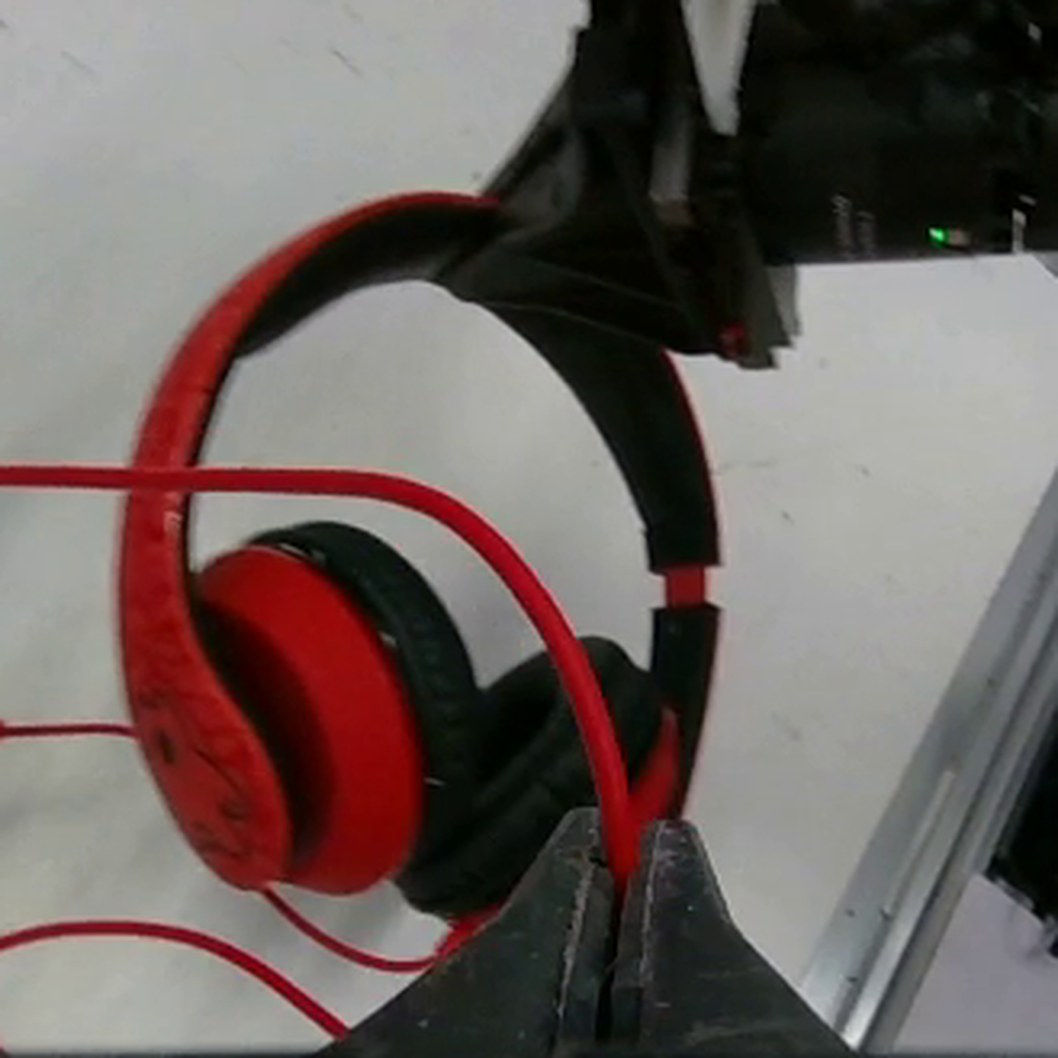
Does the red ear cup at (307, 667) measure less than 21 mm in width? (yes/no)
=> no
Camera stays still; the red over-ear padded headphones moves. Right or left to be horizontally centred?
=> right
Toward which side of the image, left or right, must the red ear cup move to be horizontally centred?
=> right
